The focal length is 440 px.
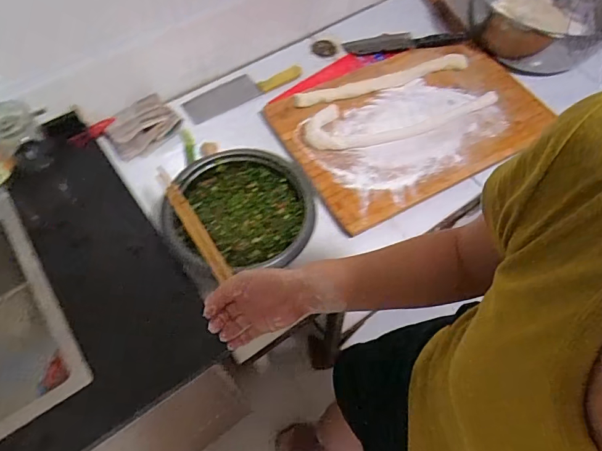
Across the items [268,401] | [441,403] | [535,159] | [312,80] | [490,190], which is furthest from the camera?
[268,401]

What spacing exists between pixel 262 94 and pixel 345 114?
20.9 centimetres

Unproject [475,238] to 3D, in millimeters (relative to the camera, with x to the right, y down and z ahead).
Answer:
(191, 14, 481)

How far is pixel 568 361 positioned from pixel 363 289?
0.250 m

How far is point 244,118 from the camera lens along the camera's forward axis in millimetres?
999

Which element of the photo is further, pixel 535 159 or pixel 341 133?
pixel 341 133

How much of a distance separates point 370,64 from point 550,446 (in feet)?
3.094

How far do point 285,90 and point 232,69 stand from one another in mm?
165

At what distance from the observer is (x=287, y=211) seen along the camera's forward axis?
30.41 inches

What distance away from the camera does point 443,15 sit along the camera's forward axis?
1.145 meters

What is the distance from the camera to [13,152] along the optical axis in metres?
0.836

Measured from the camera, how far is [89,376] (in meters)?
0.648

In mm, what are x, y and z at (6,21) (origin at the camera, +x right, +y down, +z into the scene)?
(-527, -365, 787)

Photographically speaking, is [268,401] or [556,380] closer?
[556,380]

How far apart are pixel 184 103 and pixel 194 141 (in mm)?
125

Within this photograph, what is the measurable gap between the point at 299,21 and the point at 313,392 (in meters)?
1.087

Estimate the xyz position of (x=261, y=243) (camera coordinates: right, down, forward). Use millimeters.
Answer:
(-65, 29, 730)

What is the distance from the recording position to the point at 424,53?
104.7cm

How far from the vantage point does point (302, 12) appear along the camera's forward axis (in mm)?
1036

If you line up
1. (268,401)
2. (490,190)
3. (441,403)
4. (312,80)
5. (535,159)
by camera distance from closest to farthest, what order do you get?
1. (535,159)
2. (490,190)
3. (441,403)
4. (312,80)
5. (268,401)

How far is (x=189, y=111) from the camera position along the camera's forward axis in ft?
3.425

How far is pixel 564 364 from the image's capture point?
263 millimetres

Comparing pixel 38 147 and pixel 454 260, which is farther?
pixel 38 147
